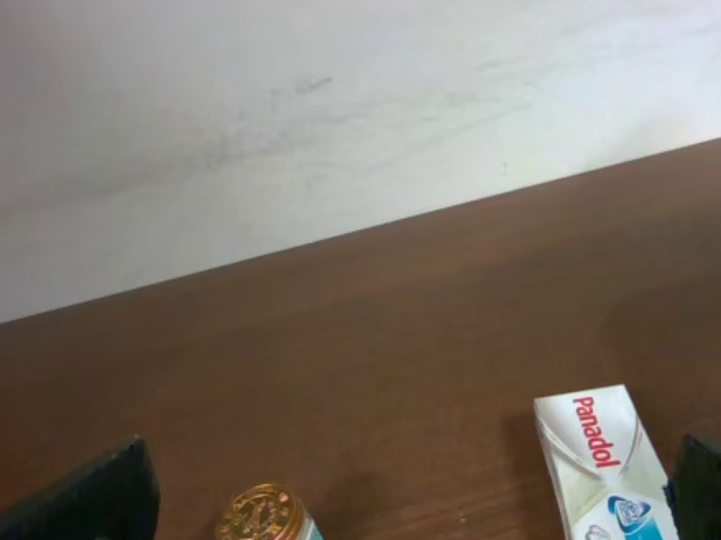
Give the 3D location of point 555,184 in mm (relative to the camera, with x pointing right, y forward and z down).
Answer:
(229, 604, -100)

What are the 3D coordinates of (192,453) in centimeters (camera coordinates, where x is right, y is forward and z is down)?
(-11.5, 38.1, 12.8)

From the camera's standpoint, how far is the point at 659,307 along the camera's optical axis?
1.201ft

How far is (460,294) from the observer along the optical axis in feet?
1.507

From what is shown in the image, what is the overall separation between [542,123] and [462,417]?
0.386m

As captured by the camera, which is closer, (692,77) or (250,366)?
(250,366)

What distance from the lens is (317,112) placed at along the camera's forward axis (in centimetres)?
58.6

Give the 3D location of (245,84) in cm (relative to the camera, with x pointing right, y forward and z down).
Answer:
(-11.8, 57.6, -19.4)

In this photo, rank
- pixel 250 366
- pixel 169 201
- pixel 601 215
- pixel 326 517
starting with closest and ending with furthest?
1. pixel 326 517
2. pixel 250 366
3. pixel 601 215
4. pixel 169 201

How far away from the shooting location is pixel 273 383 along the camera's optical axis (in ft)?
1.399

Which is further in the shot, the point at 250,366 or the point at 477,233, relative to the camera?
the point at 477,233

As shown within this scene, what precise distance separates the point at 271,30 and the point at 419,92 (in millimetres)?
162

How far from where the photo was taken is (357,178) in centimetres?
61.9

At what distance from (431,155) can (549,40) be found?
0.173 meters

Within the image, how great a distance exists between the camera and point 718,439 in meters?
0.262

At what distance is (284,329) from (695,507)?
43.2cm

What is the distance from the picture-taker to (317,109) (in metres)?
0.586

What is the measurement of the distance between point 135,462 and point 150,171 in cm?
58.2

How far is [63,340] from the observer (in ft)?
1.994

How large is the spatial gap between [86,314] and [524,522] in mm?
567

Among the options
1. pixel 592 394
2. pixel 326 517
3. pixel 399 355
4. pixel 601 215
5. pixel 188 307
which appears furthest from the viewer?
pixel 188 307

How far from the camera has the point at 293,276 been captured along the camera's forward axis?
0.585m

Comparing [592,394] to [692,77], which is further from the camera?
[692,77]
